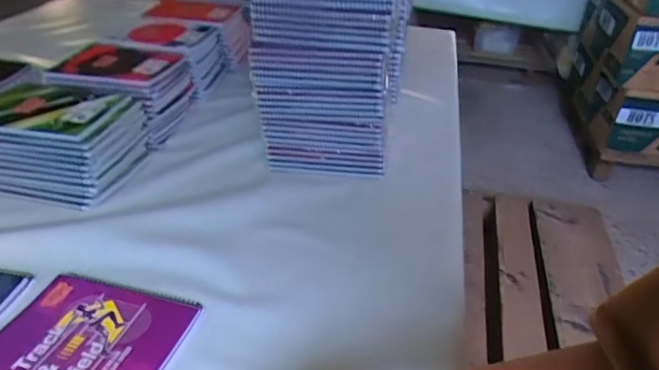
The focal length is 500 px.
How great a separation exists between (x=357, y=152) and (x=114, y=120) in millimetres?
381

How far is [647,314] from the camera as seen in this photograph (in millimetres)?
311

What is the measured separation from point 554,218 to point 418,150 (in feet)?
3.615

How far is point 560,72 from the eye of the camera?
2610 millimetres

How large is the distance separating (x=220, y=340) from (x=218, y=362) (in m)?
0.027

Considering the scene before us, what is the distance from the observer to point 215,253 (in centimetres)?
69.9

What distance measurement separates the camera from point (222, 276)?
2.163 feet

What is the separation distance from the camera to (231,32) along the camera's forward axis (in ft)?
3.605

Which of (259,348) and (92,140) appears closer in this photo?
(259,348)

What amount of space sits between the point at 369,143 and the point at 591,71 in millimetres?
1849

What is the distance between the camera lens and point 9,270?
0.675 metres

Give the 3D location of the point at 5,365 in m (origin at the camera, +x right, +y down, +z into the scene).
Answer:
(-0.339, 0.190, 0.543)

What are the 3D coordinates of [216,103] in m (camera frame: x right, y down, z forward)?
(-0.234, -0.171, 1.071)

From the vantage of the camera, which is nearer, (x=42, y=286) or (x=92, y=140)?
(x=42, y=286)

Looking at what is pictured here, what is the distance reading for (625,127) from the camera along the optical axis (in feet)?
6.637

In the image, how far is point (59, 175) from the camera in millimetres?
760

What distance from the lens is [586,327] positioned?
4.440 ft

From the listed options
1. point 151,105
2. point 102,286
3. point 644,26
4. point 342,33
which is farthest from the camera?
point 644,26

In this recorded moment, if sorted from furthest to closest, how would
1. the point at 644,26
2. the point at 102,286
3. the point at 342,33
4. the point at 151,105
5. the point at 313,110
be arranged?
the point at 644,26
the point at 151,105
the point at 313,110
the point at 342,33
the point at 102,286

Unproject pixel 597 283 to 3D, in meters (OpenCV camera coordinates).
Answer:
(0.835, 0.307, 1.494)

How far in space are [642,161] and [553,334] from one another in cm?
117.0

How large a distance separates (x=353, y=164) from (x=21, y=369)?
521mm

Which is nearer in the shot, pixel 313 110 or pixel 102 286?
pixel 102 286
